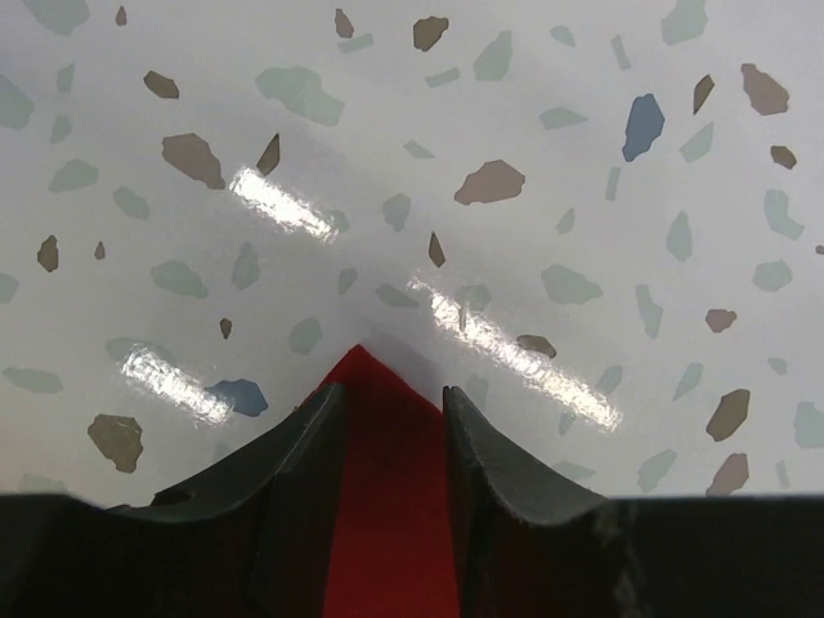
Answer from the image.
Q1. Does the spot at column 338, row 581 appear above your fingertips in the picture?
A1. No.

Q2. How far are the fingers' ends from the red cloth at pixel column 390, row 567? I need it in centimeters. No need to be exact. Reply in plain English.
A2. From the fingertips, the distance to the red cloth at pixel column 390, row 567 comes to 6 cm.

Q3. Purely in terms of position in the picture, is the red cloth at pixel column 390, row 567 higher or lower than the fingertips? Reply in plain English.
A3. In the picture, the red cloth at pixel column 390, row 567 appears lower than the fingertips.

